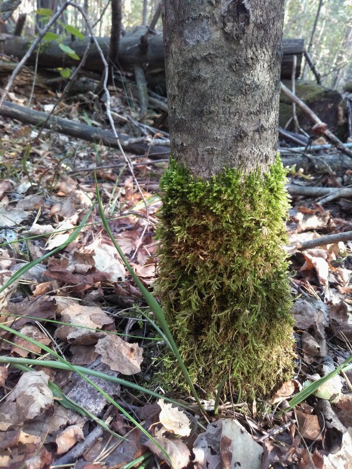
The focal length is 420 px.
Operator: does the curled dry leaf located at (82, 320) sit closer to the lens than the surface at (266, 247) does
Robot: no
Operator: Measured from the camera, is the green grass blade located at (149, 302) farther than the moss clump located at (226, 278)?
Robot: no
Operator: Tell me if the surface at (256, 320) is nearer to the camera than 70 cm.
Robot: yes
